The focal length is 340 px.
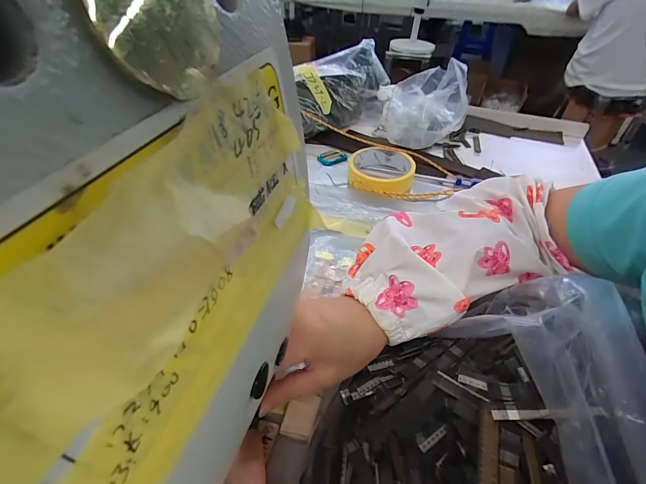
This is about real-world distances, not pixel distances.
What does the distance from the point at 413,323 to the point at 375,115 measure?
20.40 inches

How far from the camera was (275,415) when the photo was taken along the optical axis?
23.9cm

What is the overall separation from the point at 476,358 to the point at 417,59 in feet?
8.42

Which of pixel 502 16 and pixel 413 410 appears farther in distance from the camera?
pixel 502 16

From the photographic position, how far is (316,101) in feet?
1.83

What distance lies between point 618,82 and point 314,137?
7.512 ft

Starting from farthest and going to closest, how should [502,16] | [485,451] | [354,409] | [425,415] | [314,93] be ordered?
[502,16], [314,93], [354,409], [425,415], [485,451]

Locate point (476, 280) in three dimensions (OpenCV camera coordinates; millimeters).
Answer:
(114, 29, 246)

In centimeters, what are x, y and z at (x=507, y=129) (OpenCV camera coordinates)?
(34.6, -21.1, 62.3)

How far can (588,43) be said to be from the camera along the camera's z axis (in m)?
1.94

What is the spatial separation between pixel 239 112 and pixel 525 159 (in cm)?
63.0

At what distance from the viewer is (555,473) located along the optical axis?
0.17 m

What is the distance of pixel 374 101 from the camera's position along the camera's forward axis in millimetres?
633

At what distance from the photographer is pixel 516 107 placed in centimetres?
244.2

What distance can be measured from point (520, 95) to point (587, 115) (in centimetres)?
58.0

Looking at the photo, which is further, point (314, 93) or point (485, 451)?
point (314, 93)

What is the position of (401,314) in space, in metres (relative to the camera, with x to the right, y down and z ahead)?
(0.055, 0.050, 0.231)

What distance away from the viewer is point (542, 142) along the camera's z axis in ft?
1.96

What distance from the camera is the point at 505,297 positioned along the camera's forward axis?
0.25 meters

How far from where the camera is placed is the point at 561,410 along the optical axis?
7.18 inches

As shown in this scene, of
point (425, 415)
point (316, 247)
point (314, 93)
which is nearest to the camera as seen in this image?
point (425, 415)

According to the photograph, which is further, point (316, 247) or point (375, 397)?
point (316, 247)

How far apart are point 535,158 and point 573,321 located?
47.9 cm
